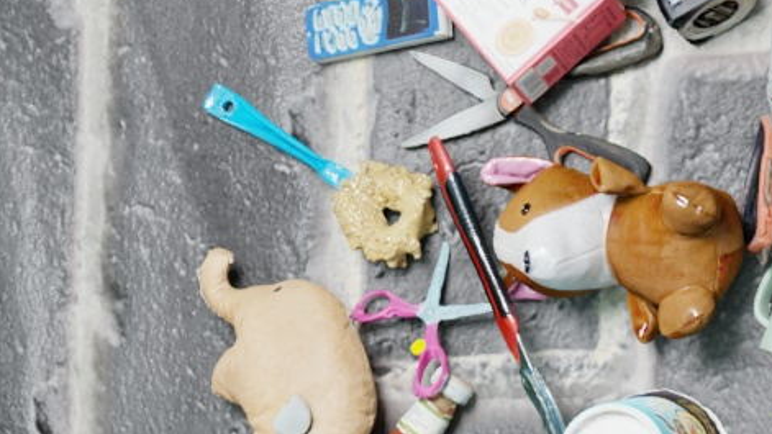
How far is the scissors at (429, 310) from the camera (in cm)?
117.3
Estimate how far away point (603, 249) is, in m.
1.025
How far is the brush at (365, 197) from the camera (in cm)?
123.0
